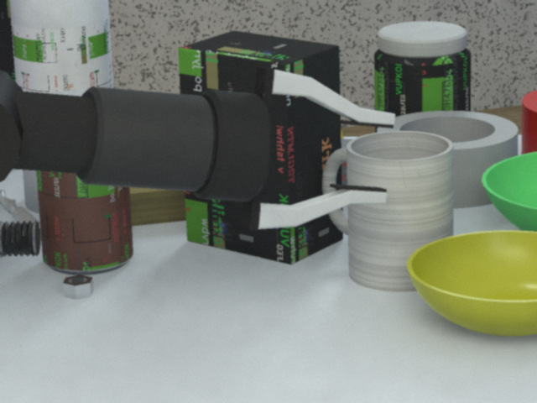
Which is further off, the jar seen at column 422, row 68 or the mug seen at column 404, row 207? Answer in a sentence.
I'd go with the jar.

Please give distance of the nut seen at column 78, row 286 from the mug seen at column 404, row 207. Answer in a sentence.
I get 0.23 m.

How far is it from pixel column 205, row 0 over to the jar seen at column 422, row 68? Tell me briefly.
About 2.85 m, straight-line.

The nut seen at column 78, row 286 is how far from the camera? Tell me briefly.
Close to 1.30 m.

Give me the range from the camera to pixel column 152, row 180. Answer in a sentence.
Pixel column 152, row 180 sits about 1.16 m away.

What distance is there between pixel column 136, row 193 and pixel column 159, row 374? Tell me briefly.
0.29 m

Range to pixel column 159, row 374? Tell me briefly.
Approximately 1.17 m.

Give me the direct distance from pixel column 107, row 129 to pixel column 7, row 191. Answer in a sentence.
My estimate is 0.42 m.

